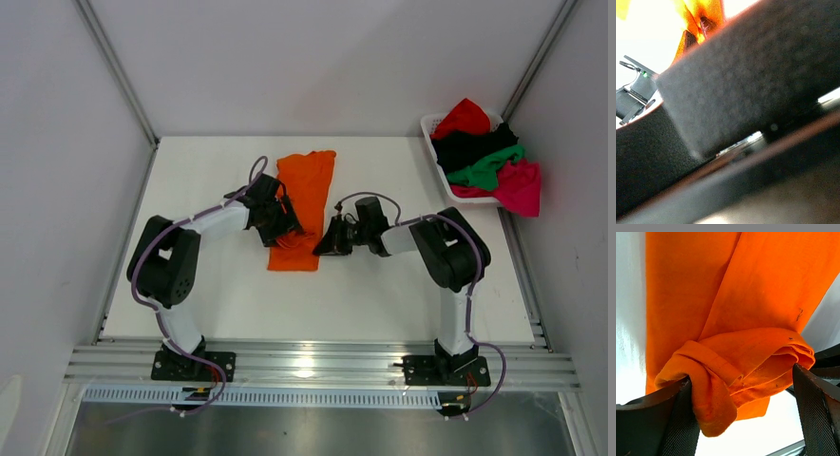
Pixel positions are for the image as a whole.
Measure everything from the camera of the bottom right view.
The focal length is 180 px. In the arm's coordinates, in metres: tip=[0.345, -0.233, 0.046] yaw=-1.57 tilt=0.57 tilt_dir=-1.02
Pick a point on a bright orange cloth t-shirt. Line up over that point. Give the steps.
Bright orange cloth t-shirt: at (761, 288)
Where the gripper would land: (750, 367)
Gap right in the image ~ 0.024 m
Gap up in the image ~ 0.054 m
Image right, in the arm's axes = (cos(yaw), sin(yaw)) = (cos(-1.57), sin(-1.57)) = (0.001, -1.000)
Image up, in the arm's axes = (-sin(yaw), cos(yaw)) = (1.000, 0.001)
Move = gap right * image right + gap up * image up = 0.024 * (0.001, -1.000) + 0.054 * (1.000, 0.001) = (0.054, -0.024) m
New position = tip + move = (0.345, -0.233) + (0.054, -0.024) = (0.399, -0.257) m
Length of the move = sqrt(0.054**2 + (-0.024)**2) = 0.059 m
Already lined up (within 0.02 m)? 0.059 >= 0.02, so no
